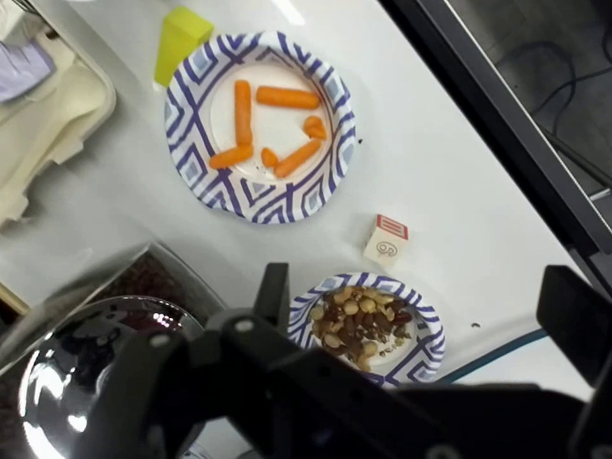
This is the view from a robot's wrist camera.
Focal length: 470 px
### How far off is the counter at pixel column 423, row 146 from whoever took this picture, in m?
0.378 metres.

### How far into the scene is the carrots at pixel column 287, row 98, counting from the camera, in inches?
14.5 inches.

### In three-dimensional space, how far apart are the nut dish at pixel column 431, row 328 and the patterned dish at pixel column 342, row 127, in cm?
19.3 centimetres.

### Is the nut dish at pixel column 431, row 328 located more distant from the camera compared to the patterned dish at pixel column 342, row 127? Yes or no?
Yes.

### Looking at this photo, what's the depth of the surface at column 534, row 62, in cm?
107.0 centimetres.

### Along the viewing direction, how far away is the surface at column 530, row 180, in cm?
41.6 centimetres.

